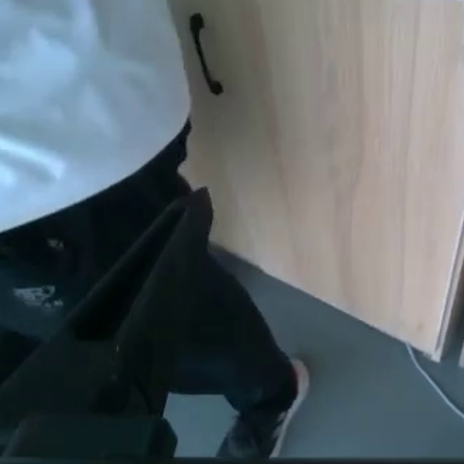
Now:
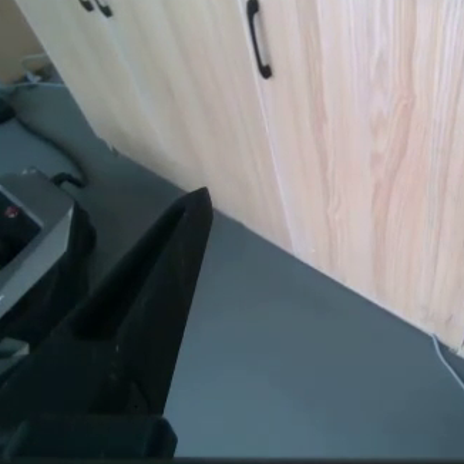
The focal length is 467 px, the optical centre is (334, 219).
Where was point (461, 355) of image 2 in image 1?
[436, 359]
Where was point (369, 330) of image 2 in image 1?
[342, 341]
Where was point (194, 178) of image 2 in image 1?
hidden
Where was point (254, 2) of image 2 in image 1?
[197, 17]
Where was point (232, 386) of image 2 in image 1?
[205, 409]
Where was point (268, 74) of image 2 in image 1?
[218, 91]
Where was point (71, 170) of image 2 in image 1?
hidden
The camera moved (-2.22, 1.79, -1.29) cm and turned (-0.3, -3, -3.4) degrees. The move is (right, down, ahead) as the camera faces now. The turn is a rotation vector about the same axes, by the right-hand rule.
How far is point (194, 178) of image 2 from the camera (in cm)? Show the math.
Match in image 1: hidden, so can't triangulate
Depth by eye: about 109.2 cm
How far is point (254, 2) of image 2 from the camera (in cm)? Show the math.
Match in image 1: (197, 17)
Lens distortion: small
With the camera's turn undone = (197, 17) rotated by (0.3, 3, 3.4) degrees = (235, 10)
Parallax in x = 235 - 254 = -19 px
Pixels from centre = 235 - 334 = -99 px
Depth = (focal length * move right - pixels from centre * move ahead) / parallax = (467 * (-2.22) - (-99) * (-1.29)) / (-19) = (-1036.74 - 127.71) / (-19) = -1164.45 / (-19) = 61.3 cm
